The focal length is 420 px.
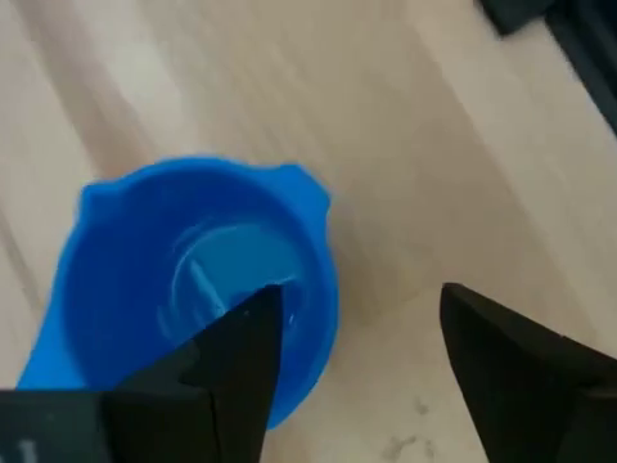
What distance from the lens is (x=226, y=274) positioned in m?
0.15

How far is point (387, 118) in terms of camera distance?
166 mm

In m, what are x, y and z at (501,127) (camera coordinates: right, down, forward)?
(0.076, -0.041, 0.162)

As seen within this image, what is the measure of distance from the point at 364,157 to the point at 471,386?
101 millimetres

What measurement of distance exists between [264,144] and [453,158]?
0.07 metres

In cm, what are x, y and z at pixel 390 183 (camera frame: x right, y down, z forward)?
(3.2, -1.9, 16.3)

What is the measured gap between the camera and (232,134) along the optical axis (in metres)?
0.17

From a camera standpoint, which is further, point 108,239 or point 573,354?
point 108,239

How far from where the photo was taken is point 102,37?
0.587ft

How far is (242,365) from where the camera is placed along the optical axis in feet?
0.24

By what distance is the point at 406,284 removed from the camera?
0.16m

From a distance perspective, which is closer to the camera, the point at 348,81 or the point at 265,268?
the point at 265,268

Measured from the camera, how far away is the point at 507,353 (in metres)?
0.07

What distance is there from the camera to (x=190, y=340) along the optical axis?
75 mm

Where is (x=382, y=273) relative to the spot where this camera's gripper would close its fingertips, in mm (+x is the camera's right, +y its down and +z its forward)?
(15, -4, 50)

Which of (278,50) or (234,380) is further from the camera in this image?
(278,50)

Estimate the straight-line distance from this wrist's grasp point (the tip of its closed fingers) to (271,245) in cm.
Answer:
5.3

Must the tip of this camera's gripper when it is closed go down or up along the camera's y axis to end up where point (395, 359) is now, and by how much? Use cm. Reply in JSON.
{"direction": "down", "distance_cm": 2.8}

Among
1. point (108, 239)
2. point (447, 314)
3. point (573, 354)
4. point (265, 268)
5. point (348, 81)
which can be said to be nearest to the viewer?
point (573, 354)

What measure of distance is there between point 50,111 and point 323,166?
0.385 ft

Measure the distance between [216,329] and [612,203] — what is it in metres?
0.16

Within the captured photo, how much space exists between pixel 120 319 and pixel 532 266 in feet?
0.49

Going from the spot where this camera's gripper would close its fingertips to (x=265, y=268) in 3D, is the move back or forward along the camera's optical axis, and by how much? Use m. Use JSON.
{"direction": "forward", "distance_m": 0.040}

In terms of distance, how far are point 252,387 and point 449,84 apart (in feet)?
0.46

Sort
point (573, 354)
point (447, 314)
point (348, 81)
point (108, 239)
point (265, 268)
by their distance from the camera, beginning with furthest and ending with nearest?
point (348, 81) → point (265, 268) → point (108, 239) → point (447, 314) → point (573, 354)

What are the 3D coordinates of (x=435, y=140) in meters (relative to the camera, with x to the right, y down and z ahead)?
(0.050, -0.036, 0.163)

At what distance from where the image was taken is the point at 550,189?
0.16 metres
